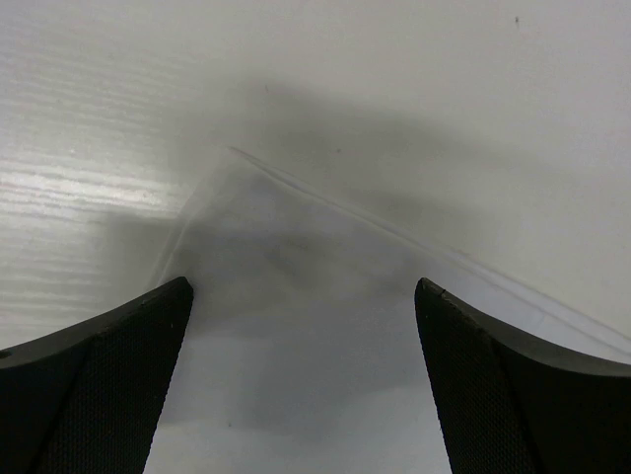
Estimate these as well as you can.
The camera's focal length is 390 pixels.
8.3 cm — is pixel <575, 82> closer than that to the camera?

No.

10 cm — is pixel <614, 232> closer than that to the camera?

No.

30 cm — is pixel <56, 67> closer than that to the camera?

Yes.

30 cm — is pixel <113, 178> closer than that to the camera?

Yes.

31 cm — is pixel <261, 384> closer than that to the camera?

Yes.

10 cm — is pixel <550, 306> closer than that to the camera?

No.

